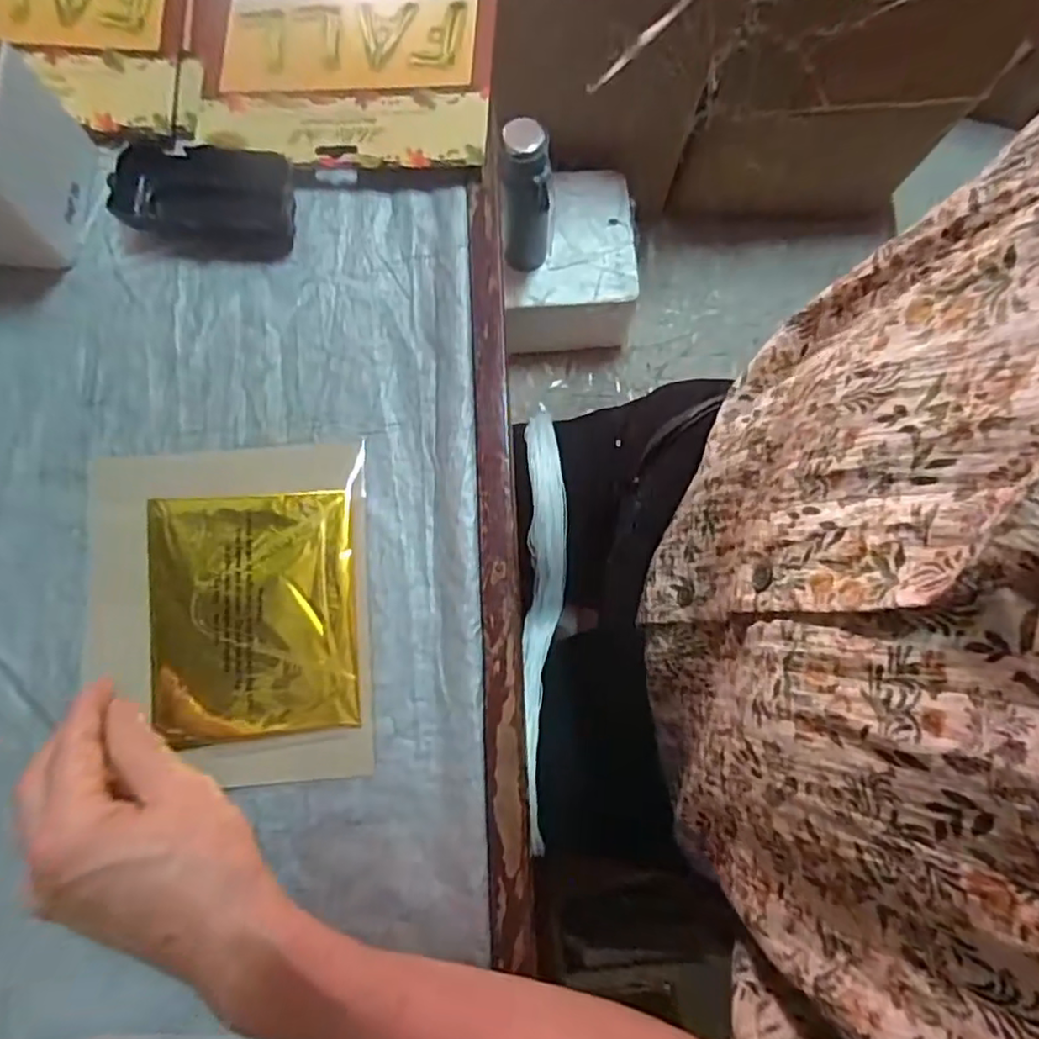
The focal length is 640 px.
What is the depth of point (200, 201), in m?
0.397
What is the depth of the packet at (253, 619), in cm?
36.9
